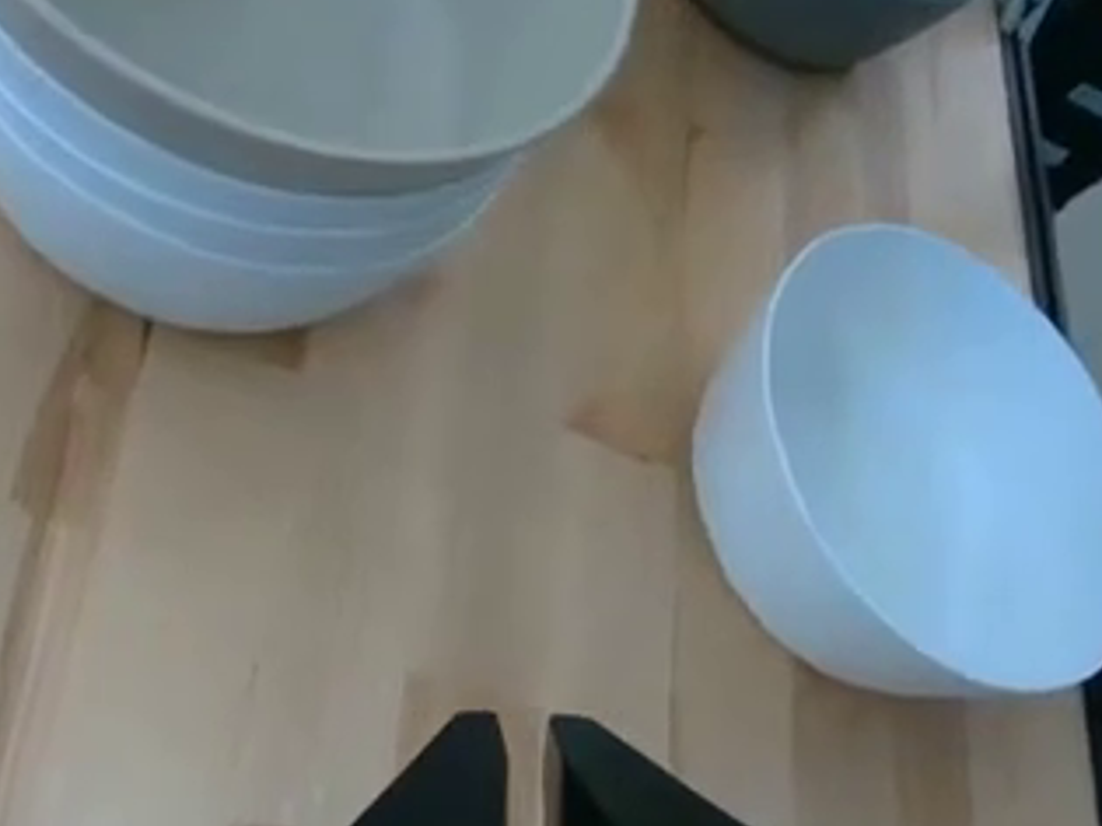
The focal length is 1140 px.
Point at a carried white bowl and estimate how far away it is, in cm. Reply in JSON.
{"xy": [348, 57], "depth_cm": 32.5}
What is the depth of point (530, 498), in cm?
34.8
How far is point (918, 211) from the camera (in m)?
0.485
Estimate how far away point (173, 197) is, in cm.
23.6
